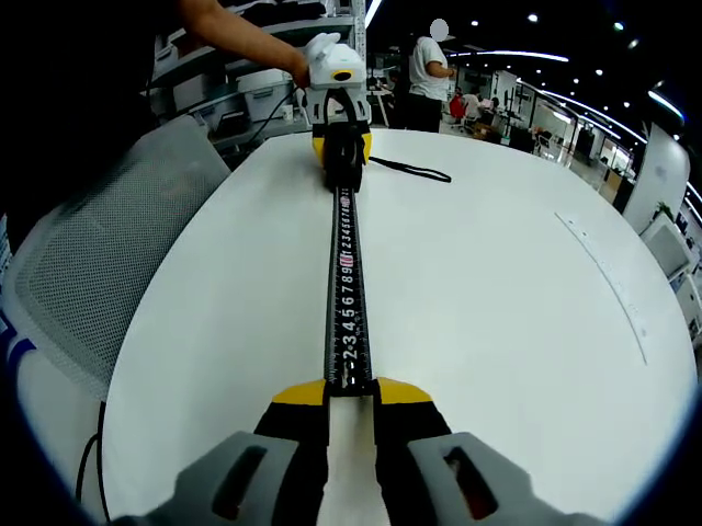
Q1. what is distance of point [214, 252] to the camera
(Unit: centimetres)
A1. roughly 21.1 centimetres

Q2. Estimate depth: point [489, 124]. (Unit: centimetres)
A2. roughly 343.7 centimetres

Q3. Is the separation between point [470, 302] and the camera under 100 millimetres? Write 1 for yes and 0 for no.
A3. 0

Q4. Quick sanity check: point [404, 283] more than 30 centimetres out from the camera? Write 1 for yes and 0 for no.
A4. 0

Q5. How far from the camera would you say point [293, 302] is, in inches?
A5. roughly 6.7 inches

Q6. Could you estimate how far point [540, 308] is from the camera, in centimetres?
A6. roughly 15.9 centimetres

